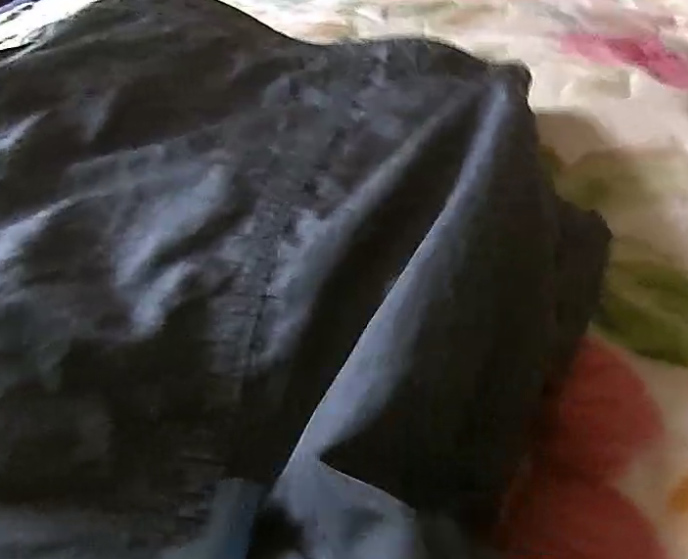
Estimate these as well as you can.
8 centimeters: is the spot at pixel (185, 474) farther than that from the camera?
yes

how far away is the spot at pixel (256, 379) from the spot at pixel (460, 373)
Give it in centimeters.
4.2

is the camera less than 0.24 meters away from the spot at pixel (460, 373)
yes

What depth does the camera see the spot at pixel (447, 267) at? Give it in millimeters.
125

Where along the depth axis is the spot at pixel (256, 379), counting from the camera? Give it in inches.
4.8

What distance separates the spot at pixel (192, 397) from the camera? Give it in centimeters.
12.1

